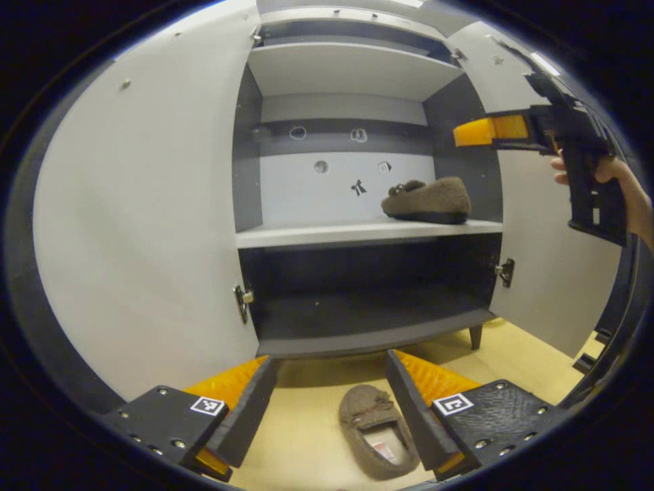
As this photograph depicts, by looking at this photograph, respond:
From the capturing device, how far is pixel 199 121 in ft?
0.550

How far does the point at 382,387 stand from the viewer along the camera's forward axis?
27.8 cm

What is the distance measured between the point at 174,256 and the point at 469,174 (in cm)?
58.3

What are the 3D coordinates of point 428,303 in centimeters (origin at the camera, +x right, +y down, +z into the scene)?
(22.5, 14.6, 43.0)

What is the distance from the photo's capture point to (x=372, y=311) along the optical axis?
1.390ft

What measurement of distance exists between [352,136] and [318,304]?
51.0 centimetres

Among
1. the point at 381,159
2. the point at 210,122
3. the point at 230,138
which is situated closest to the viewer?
the point at 210,122

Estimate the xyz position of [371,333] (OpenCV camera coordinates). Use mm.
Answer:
(79, 176, 349)

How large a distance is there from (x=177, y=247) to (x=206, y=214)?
69 millimetres

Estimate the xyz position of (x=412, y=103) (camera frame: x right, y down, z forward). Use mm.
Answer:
(279, -531, 528)

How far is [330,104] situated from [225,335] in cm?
66.9

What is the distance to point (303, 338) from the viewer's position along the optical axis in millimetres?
345

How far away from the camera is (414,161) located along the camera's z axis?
1.874 ft

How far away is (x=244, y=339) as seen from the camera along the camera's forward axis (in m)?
0.270

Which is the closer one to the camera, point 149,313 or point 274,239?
point 149,313

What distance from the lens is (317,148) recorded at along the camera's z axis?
539mm

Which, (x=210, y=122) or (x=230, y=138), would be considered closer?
(x=210, y=122)

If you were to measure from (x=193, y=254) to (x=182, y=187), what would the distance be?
72 mm

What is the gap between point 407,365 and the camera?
4.43 inches

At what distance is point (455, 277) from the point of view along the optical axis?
1.627 feet

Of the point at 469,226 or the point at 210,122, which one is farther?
the point at 469,226

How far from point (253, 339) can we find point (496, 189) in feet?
1.840

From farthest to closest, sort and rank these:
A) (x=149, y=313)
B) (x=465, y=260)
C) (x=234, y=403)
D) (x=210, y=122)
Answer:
(x=465, y=260)
(x=210, y=122)
(x=149, y=313)
(x=234, y=403)
